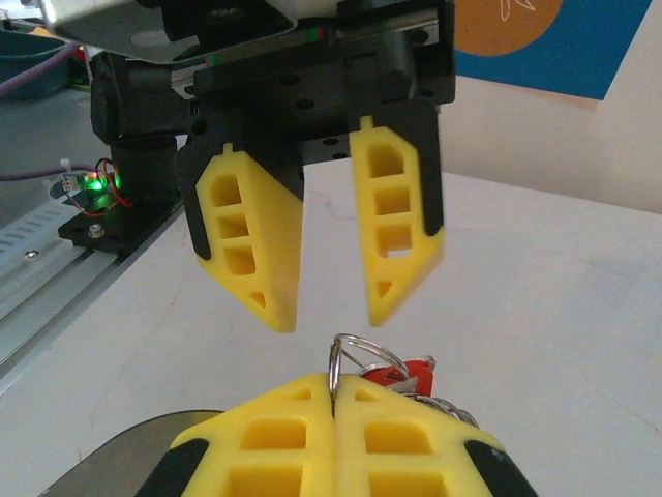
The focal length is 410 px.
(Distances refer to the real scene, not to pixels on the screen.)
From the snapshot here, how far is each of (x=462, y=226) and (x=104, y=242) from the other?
375mm

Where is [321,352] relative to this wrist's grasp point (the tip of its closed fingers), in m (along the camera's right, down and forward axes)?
(-0.007, 0.041, 0.197)

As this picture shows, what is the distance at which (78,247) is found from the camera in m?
0.35

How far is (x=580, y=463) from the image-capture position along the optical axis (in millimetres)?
245

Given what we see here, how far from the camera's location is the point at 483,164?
2.181ft

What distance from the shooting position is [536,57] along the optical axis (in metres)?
0.57

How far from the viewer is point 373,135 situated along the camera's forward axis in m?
0.12

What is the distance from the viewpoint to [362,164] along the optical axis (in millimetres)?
118

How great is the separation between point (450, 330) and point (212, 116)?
261mm

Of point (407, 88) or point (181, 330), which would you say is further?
point (181, 330)

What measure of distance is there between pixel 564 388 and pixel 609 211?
1.297 ft

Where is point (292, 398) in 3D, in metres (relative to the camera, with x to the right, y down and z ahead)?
(-0.007, 0.029, 0.078)

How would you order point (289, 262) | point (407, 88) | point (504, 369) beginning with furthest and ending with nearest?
1. point (504, 369)
2. point (289, 262)
3. point (407, 88)

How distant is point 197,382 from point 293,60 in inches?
8.20

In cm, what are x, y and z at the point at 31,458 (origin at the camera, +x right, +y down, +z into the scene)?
(-15.3, 10.8, 20.7)

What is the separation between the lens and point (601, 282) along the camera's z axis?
1.369 feet

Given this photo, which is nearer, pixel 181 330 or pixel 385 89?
pixel 385 89

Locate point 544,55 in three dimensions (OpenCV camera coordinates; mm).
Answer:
(305, -273, 569)

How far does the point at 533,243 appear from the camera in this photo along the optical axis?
0.47 m

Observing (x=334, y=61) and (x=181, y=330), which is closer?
(x=334, y=61)

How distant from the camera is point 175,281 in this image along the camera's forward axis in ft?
1.09

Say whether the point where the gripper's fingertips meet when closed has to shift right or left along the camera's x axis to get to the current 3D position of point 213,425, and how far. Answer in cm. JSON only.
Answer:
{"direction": "left", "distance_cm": 2.1}

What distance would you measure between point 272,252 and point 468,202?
45.1 centimetres

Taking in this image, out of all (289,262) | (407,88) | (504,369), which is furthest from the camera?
(504,369)

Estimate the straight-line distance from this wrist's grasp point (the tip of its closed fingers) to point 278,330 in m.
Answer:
0.05

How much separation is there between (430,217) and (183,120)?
315 millimetres

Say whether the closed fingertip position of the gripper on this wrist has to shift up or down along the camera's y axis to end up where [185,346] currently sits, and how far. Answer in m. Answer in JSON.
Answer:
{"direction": "down", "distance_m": 0.034}
